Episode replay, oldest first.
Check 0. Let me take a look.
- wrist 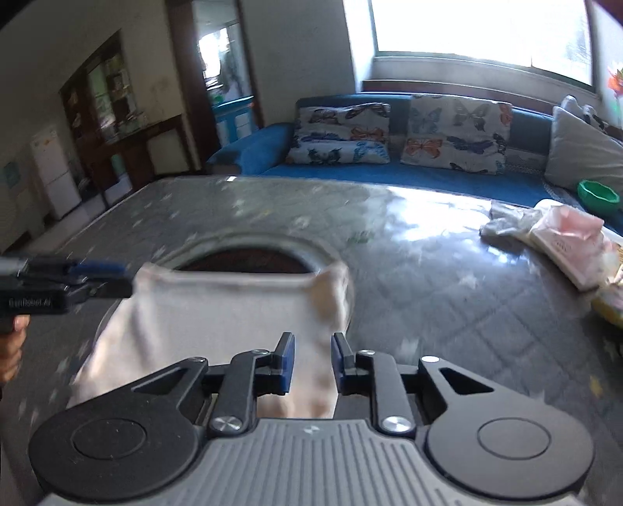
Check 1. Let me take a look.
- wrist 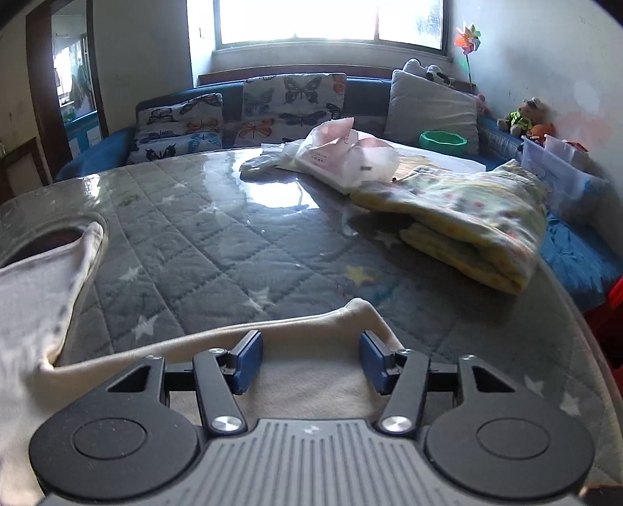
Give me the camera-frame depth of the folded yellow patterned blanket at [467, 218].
around 206 mm
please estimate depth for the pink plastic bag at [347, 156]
around 294 mm
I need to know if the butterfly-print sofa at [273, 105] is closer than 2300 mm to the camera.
yes
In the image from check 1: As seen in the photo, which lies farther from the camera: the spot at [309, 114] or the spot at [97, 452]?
the spot at [309, 114]
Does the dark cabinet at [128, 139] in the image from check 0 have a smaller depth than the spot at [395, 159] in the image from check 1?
no
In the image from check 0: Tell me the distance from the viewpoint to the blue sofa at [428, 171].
around 1360 mm
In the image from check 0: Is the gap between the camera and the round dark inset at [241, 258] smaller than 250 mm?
no
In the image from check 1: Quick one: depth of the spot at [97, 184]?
around 410 mm
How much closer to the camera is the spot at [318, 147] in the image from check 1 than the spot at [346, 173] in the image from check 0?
1094 mm
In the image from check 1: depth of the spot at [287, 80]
around 1407 mm
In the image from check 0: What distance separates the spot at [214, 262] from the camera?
around 372 mm
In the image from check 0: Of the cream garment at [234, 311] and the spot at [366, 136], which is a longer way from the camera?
the spot at [366, 136]
